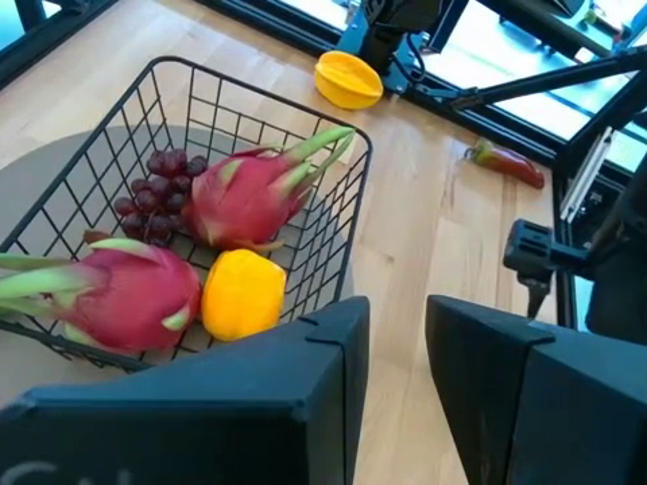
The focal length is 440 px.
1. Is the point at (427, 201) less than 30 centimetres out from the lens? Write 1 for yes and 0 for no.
0
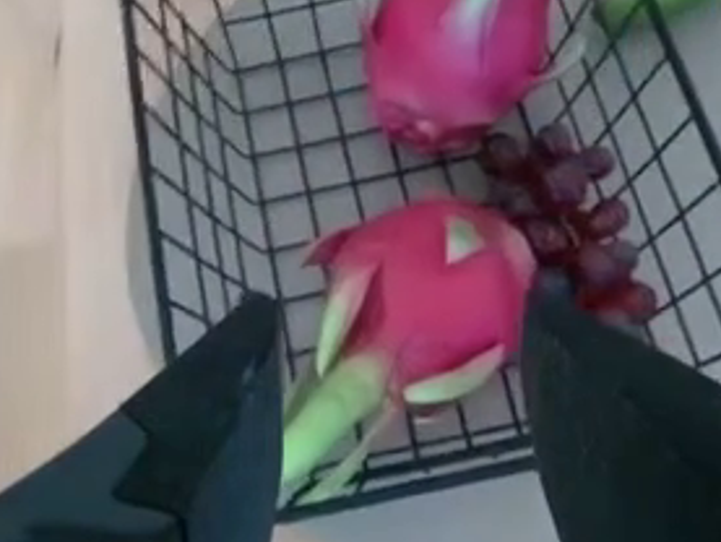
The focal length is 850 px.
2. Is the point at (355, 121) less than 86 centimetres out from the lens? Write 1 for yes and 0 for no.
1
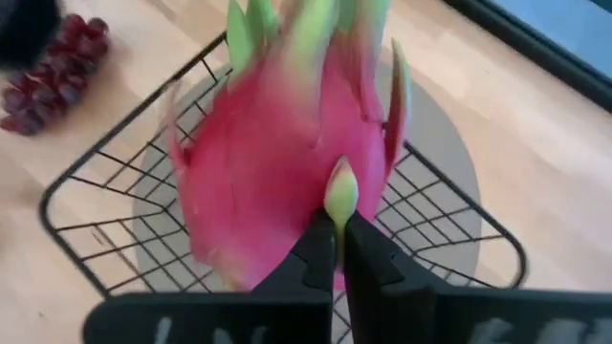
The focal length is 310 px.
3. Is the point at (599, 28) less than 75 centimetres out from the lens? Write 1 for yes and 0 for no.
1
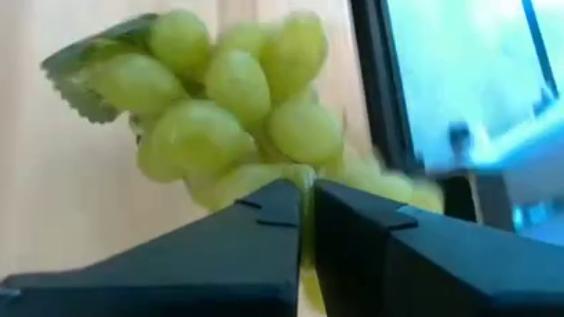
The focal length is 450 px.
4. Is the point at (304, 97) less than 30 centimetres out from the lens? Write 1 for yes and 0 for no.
1
